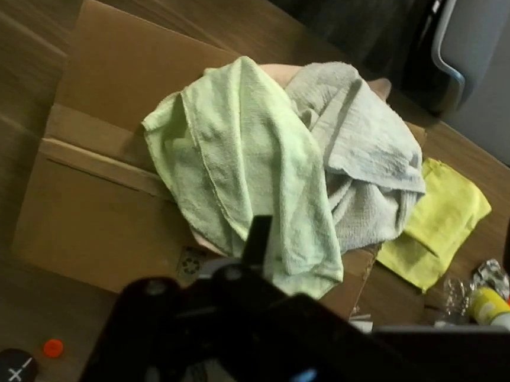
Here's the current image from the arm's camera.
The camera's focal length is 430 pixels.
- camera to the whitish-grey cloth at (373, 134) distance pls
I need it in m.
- About 0.490 metres.
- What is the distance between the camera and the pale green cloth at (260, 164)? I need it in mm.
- Depth: 482 millimetres.
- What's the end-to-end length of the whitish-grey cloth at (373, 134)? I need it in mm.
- About 235 millimetres, I think.
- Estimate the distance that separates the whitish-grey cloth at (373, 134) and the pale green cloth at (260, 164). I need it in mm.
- Estimated: 131 millimetres.
